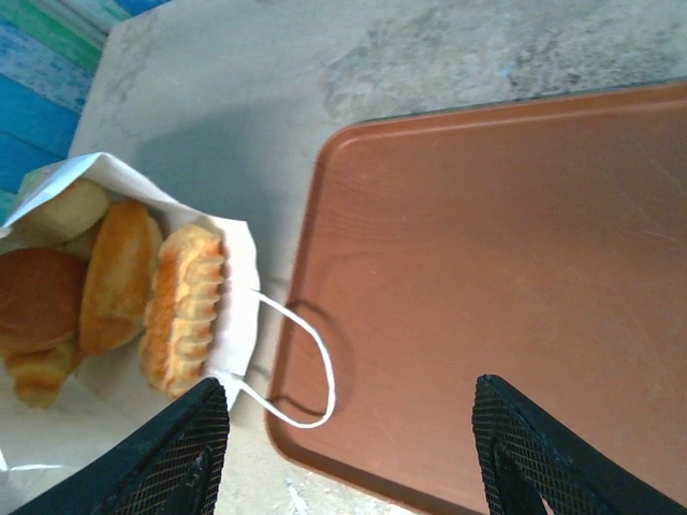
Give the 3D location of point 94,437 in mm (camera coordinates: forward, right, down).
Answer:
(351, -210, 154)

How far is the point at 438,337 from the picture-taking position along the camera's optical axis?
0.919ft

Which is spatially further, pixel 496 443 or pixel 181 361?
pixel 181 361

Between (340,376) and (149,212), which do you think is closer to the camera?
(340,376)

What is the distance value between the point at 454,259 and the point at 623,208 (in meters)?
0.103

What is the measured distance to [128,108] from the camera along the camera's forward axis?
58.5 centimetres

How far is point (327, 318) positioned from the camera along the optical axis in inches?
12.89

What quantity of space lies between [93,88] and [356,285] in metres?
0.600

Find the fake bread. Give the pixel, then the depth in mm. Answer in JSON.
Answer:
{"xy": [118, 279], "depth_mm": 368}

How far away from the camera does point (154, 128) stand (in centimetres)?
53.6

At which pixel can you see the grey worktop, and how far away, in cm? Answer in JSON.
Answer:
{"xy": [322, 64], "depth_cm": 41.2}

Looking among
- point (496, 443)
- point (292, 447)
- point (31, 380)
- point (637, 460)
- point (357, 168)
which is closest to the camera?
point (496, 443)

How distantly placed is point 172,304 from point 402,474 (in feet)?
0.713

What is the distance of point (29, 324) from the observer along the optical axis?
1.152 ft

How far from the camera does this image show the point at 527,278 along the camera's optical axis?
0.859 ft

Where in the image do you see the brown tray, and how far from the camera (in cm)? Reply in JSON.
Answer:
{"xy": [483, 236], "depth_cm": 28.3}

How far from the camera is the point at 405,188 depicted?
0.324 m

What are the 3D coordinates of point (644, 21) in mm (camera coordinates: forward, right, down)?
(271, 196, -152)

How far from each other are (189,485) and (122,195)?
1.184ft

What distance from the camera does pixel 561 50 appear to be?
0.294 metres
